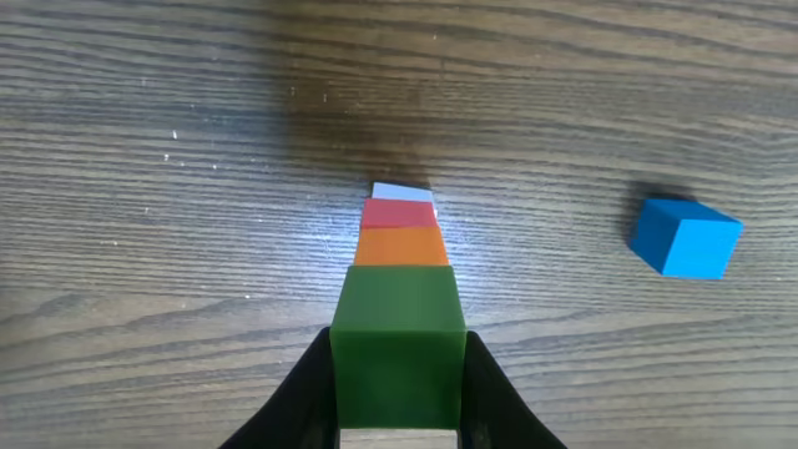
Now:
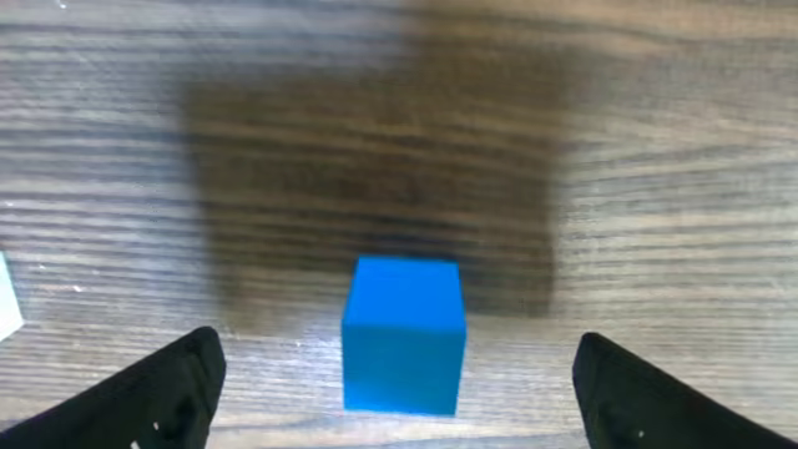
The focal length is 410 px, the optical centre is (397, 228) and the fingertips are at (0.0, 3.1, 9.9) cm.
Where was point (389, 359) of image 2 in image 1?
[699, 243]
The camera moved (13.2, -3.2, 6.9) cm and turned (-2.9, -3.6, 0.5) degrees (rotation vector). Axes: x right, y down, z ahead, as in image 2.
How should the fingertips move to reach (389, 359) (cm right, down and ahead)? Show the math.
Match in image 1: (699, 243)
Lens distortion: small
Corrected for the turn = (699, 243) rotated by (2.9, 3.6, -0.5) degrees = (741, 220)
Shift in x = 741 − 389 = 352 px
Pixels from centre = 741 − 397 = 344 px
Depth = (focal length × move right − pixels from centre × move ahead) / shift = (410 × 13.2 − 344 × 6.9) / 352 = (5412 − 2373.6) / 352 = 3038.4 / 352 = 8.6 cm
Right of the camera = (x − centre x) × depth / focal length = (389 − 397) × 8.6 / 410 = -0.2 cm
Down from the camera = (y − centre y) × depth / focal length = (359 − 228) × 8.6 / 410 = 2.7 cm
From the fingertips = (right, down, depth) − fingertips = (-0.2, 2.7, 8.6) − (0.0, 3.1, 9.9) = (-0.2, -0.4, -1.3) cm
Is that point where the fingertips would close? yes
